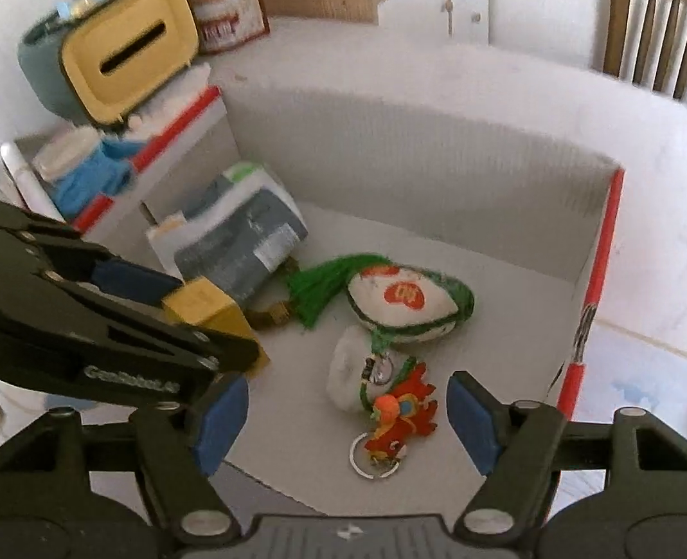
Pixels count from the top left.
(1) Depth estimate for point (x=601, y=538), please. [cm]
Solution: 4.9cm
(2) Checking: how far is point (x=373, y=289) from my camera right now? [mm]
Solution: 272mm
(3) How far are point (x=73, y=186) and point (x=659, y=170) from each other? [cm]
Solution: 54.3cm
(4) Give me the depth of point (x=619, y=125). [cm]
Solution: 38.6cm
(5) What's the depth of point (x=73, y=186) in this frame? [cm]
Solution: 41.1cm
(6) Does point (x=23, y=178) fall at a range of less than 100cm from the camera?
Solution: Yes
